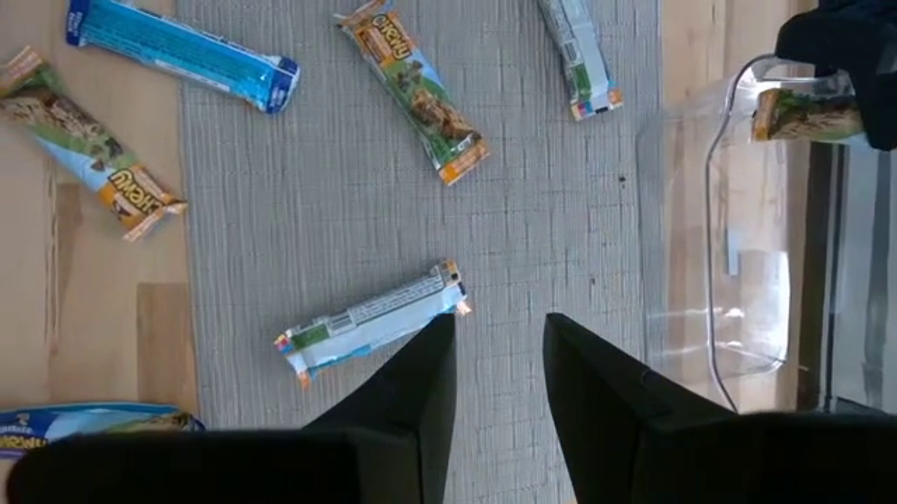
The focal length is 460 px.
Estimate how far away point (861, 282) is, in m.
0.41
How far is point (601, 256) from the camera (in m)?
0.37
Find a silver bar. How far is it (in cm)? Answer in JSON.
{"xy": [373, 321], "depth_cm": 31.2}
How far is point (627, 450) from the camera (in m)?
0.06
